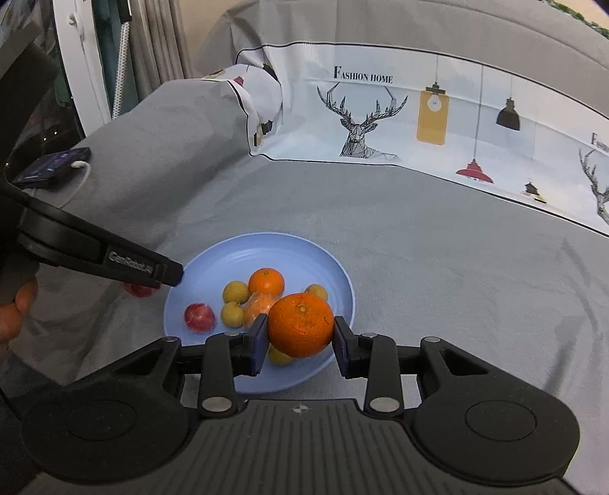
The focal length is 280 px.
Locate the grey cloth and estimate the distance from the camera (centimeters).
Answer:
(438,267), 32.8 centimeters

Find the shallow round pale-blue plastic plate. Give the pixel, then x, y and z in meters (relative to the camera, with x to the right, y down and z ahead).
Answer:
(213, 259), at (-0.107, 0.005, 0.335)

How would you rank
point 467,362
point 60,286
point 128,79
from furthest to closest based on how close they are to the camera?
1. point 128,79
2. point 60,286
3. point 467,362

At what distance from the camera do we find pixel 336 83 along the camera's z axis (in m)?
0.530

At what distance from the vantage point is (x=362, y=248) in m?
0.359

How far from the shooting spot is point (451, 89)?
44.5cm

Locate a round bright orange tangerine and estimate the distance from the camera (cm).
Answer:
(301, 324), 12.2 cm

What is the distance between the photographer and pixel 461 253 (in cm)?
34.1

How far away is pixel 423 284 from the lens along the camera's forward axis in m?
0.312

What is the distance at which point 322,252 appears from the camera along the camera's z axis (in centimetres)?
32.6

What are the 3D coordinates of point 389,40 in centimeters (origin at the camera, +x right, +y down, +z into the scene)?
(17.8, -44.0, 44.2)

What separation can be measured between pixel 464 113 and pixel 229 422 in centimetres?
62.2

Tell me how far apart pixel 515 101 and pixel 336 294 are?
0.543 meters

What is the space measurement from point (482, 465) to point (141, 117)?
485mm

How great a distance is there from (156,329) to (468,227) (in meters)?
0.440

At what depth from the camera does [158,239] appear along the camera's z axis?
0.365m

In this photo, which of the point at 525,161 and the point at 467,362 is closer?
the point at 467,362

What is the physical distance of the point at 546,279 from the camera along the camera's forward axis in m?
0.290

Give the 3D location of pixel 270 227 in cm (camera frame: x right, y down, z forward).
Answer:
(-4.5, -3.8, 39.6)

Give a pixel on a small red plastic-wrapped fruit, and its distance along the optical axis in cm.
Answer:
[200, 317], 26.7 cm

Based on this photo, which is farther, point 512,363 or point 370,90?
point 370,90
